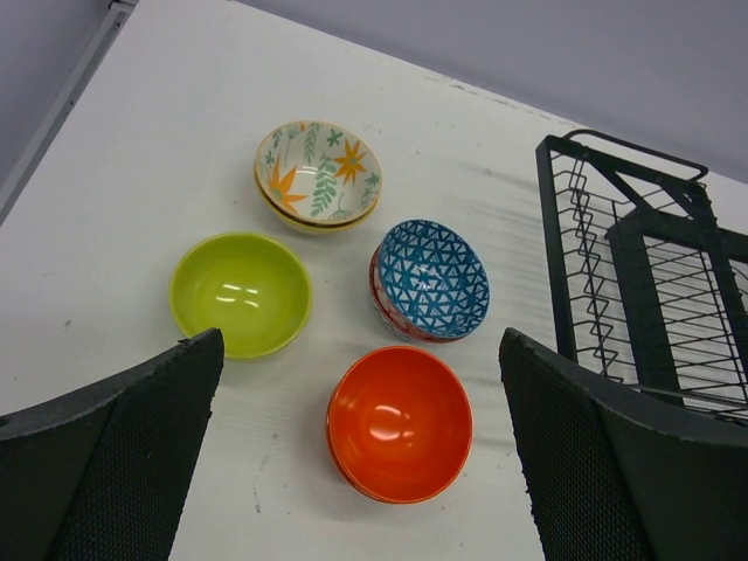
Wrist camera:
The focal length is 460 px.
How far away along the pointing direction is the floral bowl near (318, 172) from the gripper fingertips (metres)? about 0.329 metres
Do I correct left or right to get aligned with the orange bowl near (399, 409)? right
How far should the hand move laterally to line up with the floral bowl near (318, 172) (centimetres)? 5.6 centimetres left
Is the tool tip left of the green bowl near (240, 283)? no
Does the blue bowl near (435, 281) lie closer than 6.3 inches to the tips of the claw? no
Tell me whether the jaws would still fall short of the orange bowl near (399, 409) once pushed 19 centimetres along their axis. no
